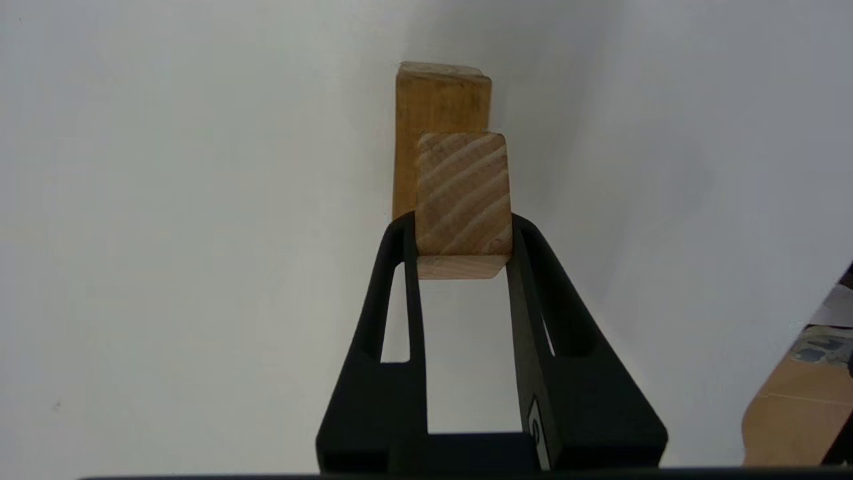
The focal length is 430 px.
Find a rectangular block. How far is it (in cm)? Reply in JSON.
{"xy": [464, 199], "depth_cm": 11.5}
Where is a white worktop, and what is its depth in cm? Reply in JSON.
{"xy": [166, 234], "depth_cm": 20.9}
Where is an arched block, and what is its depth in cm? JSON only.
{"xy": [439, 100], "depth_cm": 12.7}
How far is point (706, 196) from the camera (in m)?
0.190
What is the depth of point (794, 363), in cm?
23.4
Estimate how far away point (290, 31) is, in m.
0.165
